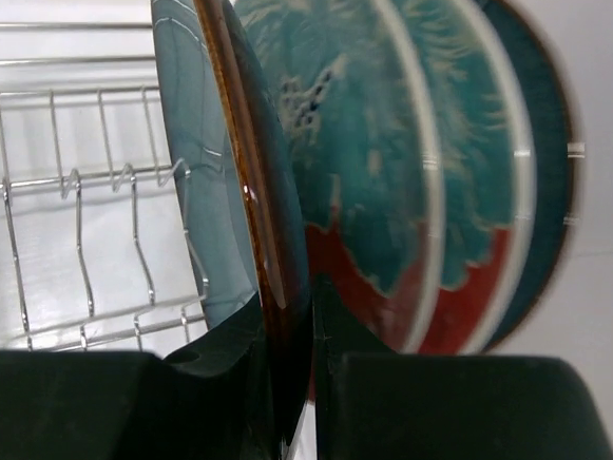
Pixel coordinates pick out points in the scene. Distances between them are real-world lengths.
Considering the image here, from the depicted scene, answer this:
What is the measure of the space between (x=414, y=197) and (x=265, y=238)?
6.5cm

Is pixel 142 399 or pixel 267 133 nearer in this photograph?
pixel 142 399

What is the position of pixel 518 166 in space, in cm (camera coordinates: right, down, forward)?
(7.0, -2.1, 13.4)

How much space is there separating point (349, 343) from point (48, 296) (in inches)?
10.45

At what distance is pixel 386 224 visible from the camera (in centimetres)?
16.2

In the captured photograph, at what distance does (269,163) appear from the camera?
0.323 feet

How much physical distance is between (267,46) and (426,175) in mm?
130

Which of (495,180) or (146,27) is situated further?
(146,27)

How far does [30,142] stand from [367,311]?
0.869 feet

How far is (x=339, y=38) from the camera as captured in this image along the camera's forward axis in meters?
0.171

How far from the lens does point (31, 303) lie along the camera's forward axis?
0.273 metres

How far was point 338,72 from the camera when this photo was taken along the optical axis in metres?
0.179

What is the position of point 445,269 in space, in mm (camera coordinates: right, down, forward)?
(57, 16, 168)

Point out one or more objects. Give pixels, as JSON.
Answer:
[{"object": "dark teal plate", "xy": [196, 169]}]

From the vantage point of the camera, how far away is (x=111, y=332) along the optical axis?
0.283 meters

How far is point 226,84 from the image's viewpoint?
0.095 meters

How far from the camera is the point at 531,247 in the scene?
0.148 metres

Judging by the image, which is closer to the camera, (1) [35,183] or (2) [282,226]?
(2) [282,226]
